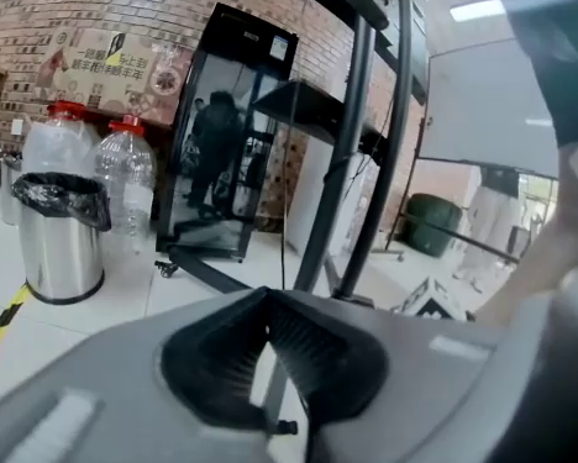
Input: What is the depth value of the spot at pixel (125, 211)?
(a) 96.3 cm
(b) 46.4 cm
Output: b
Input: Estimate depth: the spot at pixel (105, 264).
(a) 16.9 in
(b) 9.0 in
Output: a
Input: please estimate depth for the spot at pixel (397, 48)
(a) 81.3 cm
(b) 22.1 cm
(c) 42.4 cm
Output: c
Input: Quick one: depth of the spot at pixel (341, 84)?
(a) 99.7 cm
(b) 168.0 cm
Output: a
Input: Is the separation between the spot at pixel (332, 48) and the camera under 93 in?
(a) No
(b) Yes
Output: b
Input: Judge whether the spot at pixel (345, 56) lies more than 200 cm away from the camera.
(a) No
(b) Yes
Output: a
